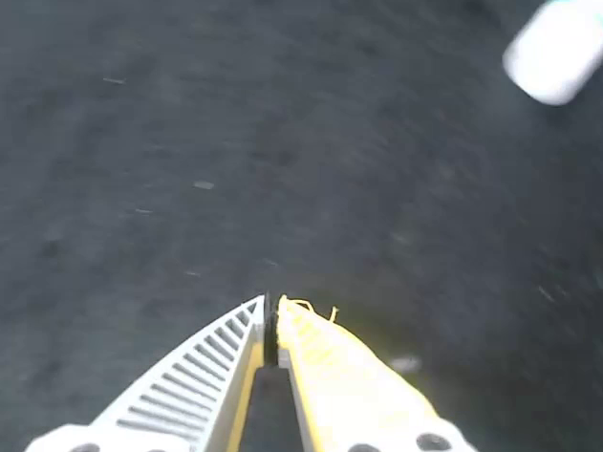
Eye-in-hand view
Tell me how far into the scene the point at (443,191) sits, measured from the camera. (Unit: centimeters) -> I'd estimate 15.9 cm.
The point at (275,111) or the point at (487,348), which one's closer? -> Should be the point at (487,348).
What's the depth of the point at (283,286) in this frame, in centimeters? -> It's about 15.4 cm away.
